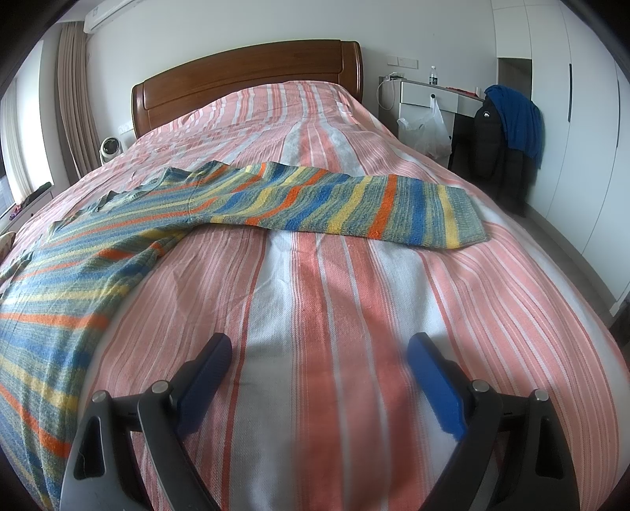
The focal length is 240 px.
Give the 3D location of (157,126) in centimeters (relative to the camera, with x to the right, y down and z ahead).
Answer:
(-123.0, -108.7, 130.8)

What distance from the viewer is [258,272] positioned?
140 mm

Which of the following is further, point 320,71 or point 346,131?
point 320,71

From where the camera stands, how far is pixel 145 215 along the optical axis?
0.716 ft

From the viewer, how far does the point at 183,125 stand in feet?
3.966

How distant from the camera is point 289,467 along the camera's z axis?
6.1 cm

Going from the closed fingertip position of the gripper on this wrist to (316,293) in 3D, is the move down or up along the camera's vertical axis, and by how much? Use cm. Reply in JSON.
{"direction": "up", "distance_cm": 2.4}

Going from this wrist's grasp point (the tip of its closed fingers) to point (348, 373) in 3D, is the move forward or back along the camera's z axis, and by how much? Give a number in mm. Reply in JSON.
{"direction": "back", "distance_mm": 39}

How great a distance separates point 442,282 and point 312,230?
94 mm

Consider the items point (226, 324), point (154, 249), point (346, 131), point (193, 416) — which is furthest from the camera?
point (346, 131)

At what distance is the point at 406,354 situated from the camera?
96mm

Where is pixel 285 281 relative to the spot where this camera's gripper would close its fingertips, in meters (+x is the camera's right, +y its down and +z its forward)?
(-0.019, -0.029, 0.004)

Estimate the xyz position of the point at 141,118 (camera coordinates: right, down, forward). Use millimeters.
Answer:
(-1400, -1196, 1248)

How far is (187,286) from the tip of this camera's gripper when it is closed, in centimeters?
8.3

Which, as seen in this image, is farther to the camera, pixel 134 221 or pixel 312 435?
pixel 134 221

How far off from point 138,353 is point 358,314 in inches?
4.46

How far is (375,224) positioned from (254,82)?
65.18 inches

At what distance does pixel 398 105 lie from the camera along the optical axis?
112.7cm

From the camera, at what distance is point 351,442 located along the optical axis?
0.068m

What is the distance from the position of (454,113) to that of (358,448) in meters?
1.658

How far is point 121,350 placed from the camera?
0.089 metres

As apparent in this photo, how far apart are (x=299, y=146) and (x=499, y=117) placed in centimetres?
146.7

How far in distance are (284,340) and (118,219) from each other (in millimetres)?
275

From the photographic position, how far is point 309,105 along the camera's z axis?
1075mm

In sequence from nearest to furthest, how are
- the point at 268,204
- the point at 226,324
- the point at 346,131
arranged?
the point at 226,324 → the point at 268,204 → the point at 346,131

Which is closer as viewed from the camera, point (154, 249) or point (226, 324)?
point (226, 324)

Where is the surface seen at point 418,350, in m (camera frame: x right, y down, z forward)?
(0.040, 0.032, 0.087)
